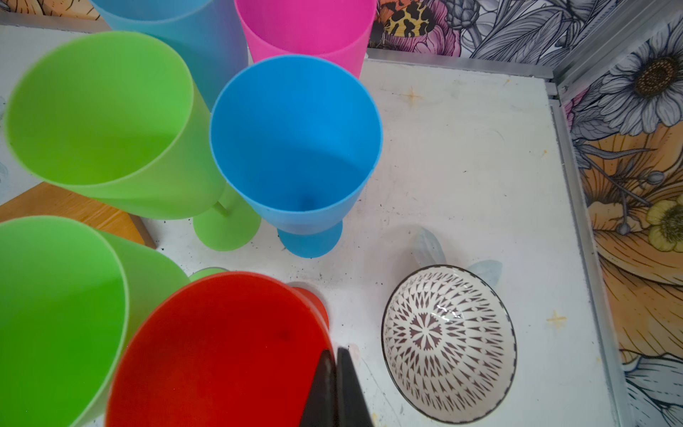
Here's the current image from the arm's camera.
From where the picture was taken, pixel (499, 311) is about 21 centimeters away.
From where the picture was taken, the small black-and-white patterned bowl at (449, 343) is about 24 centimeters away.
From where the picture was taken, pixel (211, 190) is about 16 centimeters away.
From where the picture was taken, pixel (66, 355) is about 13 centimeters away.
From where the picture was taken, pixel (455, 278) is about 22 centimeters away.
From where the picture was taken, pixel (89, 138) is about 14 centimeters away.
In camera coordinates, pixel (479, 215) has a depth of 29 centimeters.
